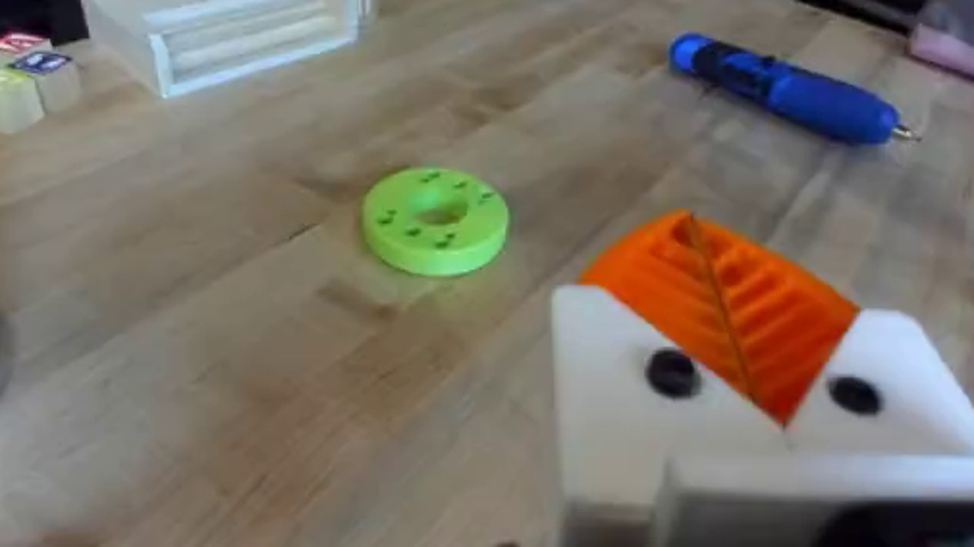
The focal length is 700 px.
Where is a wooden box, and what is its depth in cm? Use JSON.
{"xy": [201, 24], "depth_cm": 55.7}
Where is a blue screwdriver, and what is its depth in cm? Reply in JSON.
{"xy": [839, 110], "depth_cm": 59.4}
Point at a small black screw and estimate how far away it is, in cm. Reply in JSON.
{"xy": [672, 374], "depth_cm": 11.0}
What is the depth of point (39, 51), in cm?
51.3
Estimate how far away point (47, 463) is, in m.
0.295
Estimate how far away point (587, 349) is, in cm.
11.6
